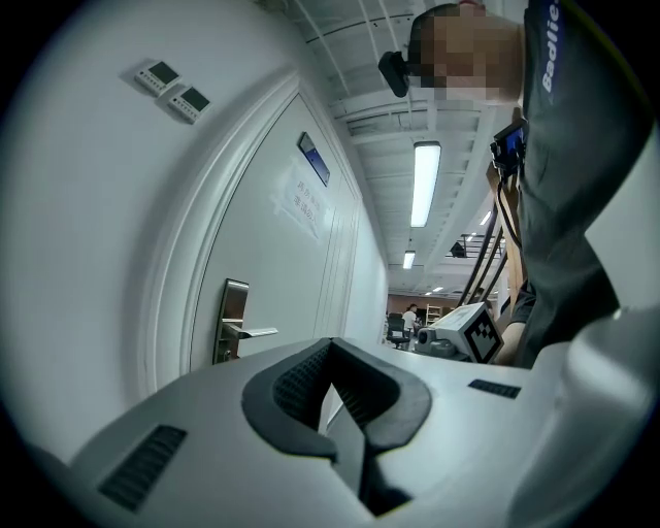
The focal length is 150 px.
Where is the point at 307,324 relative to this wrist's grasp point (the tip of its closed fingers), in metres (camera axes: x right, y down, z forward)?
(-0.114, 0.235, 0.599)

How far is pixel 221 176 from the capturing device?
0.982 ft

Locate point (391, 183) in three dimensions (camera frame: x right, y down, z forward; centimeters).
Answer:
(75.4, -99.8, 172.1)

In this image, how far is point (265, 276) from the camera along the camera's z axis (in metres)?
0.476

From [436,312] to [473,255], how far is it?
2324 mm

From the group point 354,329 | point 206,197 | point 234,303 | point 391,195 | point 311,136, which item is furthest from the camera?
point 391,195

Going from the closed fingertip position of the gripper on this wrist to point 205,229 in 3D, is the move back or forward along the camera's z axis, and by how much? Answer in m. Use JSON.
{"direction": "forward", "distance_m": 0.180}

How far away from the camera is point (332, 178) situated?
2.888 ft

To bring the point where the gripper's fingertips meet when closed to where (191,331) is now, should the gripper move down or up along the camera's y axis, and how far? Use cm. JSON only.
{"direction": "down", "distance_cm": 9.8}

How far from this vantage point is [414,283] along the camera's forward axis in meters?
4.537

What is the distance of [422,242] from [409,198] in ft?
4.973

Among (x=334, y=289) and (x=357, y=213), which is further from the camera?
(x=357, y=213)

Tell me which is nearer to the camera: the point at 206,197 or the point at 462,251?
the point at 206,197

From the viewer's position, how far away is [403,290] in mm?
4906

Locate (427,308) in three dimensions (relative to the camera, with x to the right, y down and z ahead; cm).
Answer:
(321.1, 149.1, 455.1)

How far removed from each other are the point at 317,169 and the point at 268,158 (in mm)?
327

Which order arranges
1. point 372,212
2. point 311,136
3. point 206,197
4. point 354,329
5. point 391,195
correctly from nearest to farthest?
point 206,197, point 311,136, point 354,329, point 391,195, point 372,212

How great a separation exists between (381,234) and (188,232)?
9.607 feet

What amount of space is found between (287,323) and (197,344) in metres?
0.338

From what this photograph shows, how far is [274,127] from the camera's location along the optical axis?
439mm

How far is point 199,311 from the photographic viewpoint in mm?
288

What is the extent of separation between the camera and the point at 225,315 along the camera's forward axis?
33.9 centimetres

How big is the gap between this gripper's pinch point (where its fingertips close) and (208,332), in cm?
37.7

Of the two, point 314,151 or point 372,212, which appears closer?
point 314,151

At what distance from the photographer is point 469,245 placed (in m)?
4.180

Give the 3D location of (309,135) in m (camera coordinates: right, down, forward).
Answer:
(-0.100, -0.633, 0.637)

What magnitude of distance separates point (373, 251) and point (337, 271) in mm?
1375
